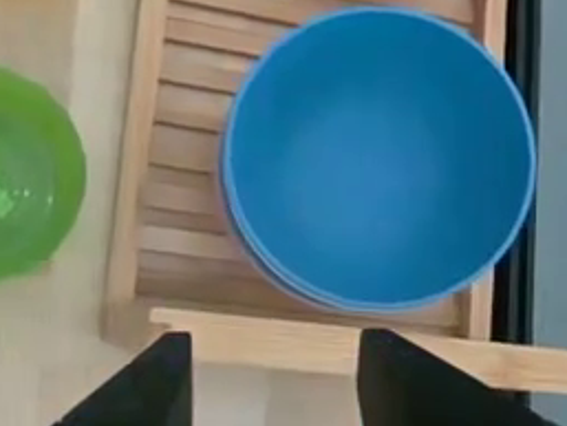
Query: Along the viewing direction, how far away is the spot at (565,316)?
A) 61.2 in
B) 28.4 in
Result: A
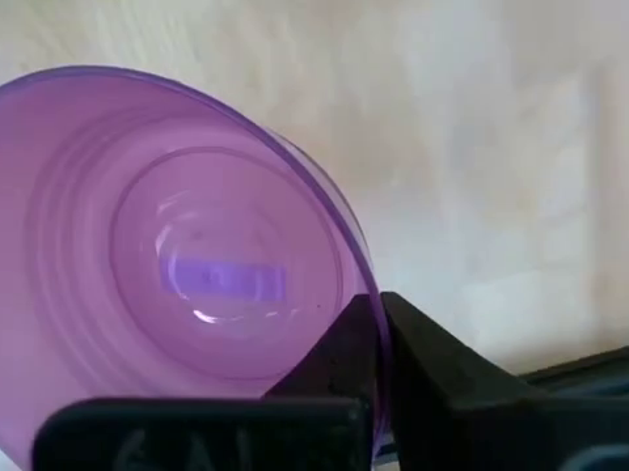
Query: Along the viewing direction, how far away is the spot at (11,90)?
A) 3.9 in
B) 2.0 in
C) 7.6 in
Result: A
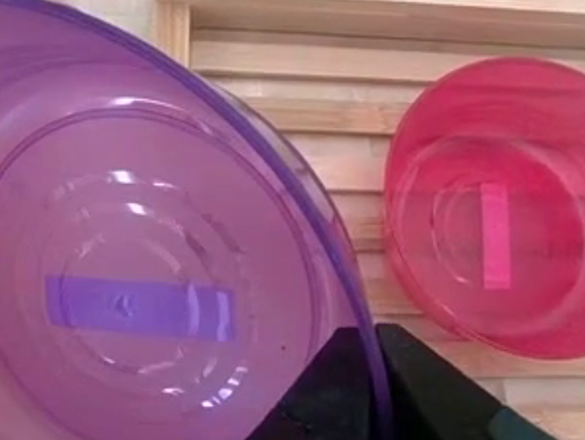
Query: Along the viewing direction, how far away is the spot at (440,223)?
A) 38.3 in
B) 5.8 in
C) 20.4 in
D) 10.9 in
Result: D
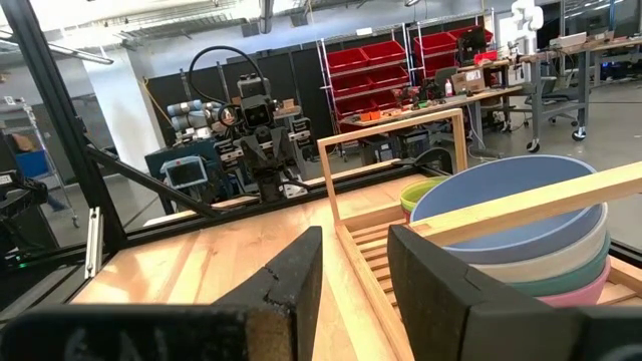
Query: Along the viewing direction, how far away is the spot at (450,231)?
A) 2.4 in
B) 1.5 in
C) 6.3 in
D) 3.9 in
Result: C
